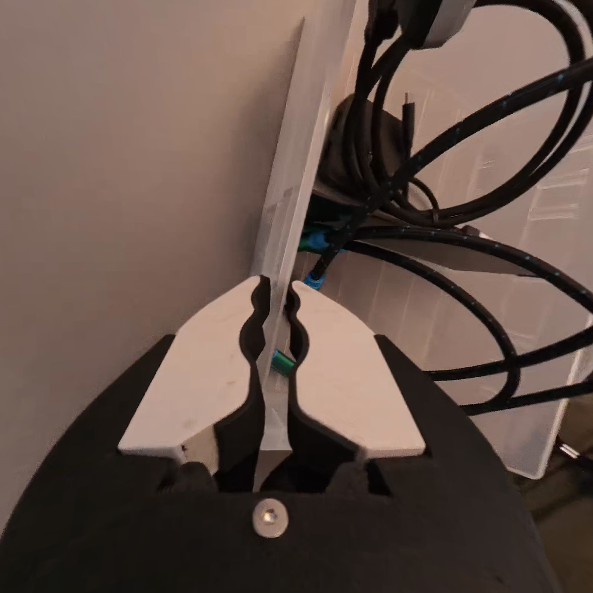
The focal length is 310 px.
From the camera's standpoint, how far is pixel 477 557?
0.047 meters

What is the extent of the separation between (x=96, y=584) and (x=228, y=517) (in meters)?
0.019

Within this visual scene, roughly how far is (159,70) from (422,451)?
23.0 centimetres

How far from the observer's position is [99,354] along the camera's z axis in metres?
0.188

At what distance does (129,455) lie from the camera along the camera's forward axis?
0.195 ft

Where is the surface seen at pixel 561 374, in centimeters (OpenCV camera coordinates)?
(18.5, 5.6, 22.7)

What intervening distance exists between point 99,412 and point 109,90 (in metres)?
0.190

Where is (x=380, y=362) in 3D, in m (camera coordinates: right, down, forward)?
(0.023, 0.019, 0.087)

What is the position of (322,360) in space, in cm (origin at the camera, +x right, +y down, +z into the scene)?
(0.7, 1.8, 8.6)

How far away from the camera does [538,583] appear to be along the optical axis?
48mm

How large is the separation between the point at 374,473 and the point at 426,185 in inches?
9.70

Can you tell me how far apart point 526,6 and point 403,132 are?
101 millimetres

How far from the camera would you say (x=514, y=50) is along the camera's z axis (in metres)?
0.239

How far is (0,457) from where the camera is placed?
174 millimetres

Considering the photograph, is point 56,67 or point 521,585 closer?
point 521,585

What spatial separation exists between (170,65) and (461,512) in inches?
9.52

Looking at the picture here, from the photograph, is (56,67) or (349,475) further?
(56,67)

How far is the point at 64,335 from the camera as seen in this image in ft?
0.589

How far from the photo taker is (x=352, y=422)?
0.070 meters

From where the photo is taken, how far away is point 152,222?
191 mm
